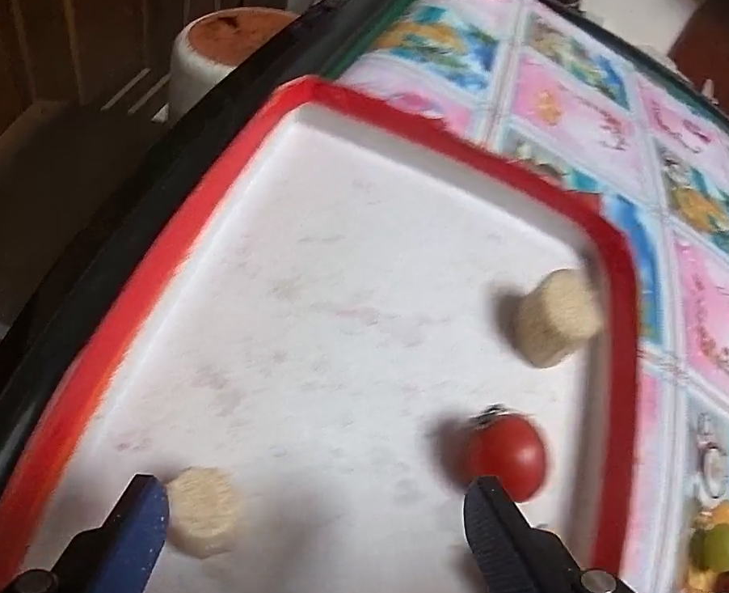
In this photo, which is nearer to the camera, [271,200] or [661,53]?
[271,200]

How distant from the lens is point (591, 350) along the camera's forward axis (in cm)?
23.1

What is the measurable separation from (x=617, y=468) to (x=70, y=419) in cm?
20.6

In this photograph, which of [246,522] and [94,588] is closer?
[94,588]

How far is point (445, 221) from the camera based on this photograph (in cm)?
24.8

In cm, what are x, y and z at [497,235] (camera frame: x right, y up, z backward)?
(7.0, 3.2, -25.3)

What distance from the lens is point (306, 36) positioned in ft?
1.08

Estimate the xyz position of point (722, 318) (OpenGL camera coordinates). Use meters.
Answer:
(0.256, -0.007, -0.288)

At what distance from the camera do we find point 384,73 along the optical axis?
31.4cm

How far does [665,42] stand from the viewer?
4.090 feet

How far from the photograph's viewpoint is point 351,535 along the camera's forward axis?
0.16 m

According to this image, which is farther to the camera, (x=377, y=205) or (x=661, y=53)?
(x=661, y=53)

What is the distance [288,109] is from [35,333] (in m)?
0.16

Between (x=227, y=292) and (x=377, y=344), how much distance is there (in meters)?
0.06

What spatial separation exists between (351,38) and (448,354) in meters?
0.26

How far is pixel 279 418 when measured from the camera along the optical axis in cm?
17.2

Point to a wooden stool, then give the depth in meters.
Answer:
(15, 208), 0.501 meters

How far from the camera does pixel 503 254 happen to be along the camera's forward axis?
24.7cm

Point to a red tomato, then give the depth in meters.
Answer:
(508, 459), 0.161 meters
